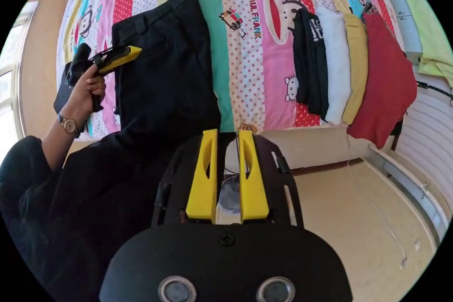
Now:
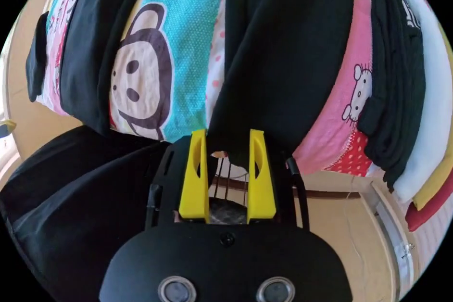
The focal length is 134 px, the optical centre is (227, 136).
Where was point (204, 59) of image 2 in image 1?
[228, 94]
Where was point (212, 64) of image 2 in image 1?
[231, 95]
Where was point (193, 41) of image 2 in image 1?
[222, 88]
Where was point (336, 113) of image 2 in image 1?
[282, 99]
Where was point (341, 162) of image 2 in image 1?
[298, 121]
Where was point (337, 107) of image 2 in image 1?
[281, 97]
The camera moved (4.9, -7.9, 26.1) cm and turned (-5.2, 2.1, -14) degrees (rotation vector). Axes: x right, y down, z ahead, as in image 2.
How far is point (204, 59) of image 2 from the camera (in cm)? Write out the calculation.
Same point in image 1: (228, 94)
Lens distortion: too large to triangulate
Estimated depth ≈ 13.6 cm
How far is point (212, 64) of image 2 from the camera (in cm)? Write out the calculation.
Same point in image 1: (231, 95)
Lens distortion: too large to triangulate
Estimated depth ≈ 13.8 cm
